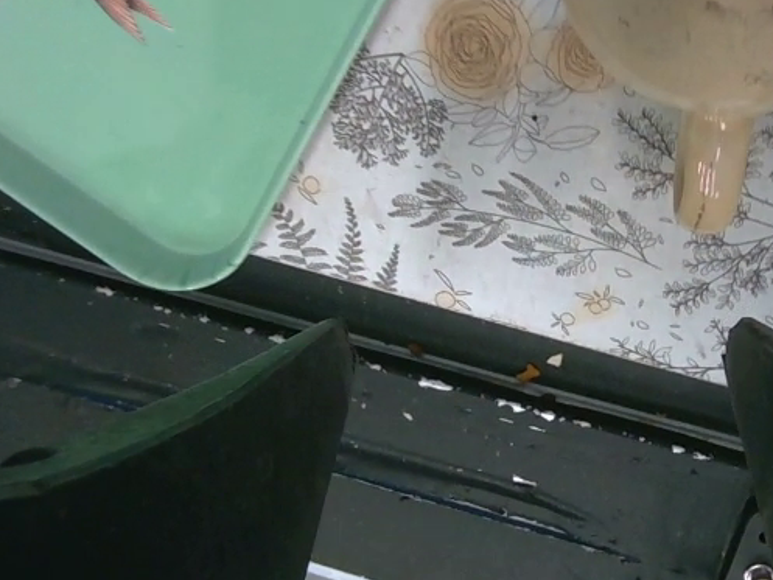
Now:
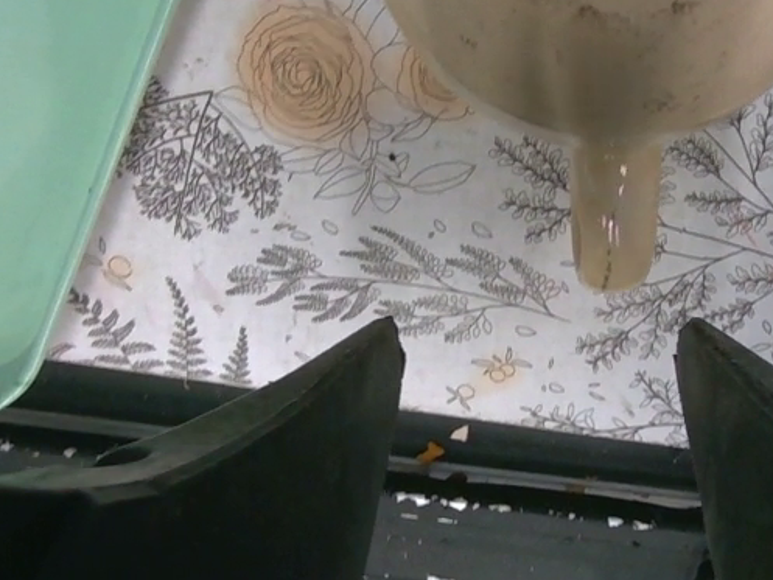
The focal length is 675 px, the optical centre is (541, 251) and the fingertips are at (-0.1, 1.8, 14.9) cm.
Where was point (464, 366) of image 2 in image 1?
[568, 296]
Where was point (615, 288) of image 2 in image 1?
[705, 230]
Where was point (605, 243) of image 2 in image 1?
[702, 185]
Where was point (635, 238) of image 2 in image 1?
[725, 189]
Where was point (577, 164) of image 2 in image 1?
[687, 125]
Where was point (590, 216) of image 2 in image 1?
[690, 165]
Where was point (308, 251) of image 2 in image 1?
[457, 187]
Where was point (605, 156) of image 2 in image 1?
[710, 118]
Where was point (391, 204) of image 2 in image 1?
[528, 156]
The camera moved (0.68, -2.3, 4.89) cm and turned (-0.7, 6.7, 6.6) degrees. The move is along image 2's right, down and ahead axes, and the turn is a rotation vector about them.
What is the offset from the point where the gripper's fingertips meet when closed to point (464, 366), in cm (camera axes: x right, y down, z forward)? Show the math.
Match in image 1: (568, 296)
Lens distortion: small
Without the rotation = (568, 296) rotated by (0.7, -6.7, -6.6) degrees = (494, 289)
Parallax in y = 289 - 366 = -77 px
Pixels from centre = 289 - 251 = 38 px
Depth = (focal length * move down - pixels from centre * move ahead) / parallax = (675 * (-2.3) - 38 * 4.89) / (-77) = (-1552.5 - 185.82) / (-77) = -1738.32 / (-77) = 22.6 cm
Right of the camera = (x - centre x) * depth / focal length = (464 - 541) * 22.6 / 675 = -2.6 cm
Down from the camera = (y - centre y) * depth / focal length = (366 - 251) * 22.6 / 675 = 3.9 cm
Offset = (right, down, depth) - fingertips = (-2.6, 3.9, 22.6) - (-0.1, 1.8, 14.9) = (-2.5, 2.1, 7.7) cm
Would closing now pinch that exact spot? no
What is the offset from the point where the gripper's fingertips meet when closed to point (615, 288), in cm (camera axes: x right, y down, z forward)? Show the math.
Match in image 1: (705, 230)
Lens distortion: small
Without the rotation = (705, 230) rotated by (0.7, -6.7, -6.6) degrees = (620, 208)
Parallax in y = 208 - 288 = -80 px
Pixels from centre = 208 - 251 = -43 px
Depth = (focal length * move down - pixels from centre * move ahead) / parallax = (675 * (-2.3) - (-43) * 4.89) / (-80) = (-1552.5 - (-210.27)) / (-80) = -1342.23 / (-80) = 16.8 cm
Right of the camera = (x - centre x) * depth / focal length = (615 - 541) * 16.8 / 675 = 1.8 cm
Down from the camera = (y - centre y) * depth / focal length = (288 - 251) * 16.8 / 675 = 0.9 cm
Offset = (right, down, depth) - fingertips = (1.8, 0.9, 16.8) - (-0.1, 1.8, 14.9) = (1.9, -0.9, 1.9) cm
Would closing now pinch that exact spot? no
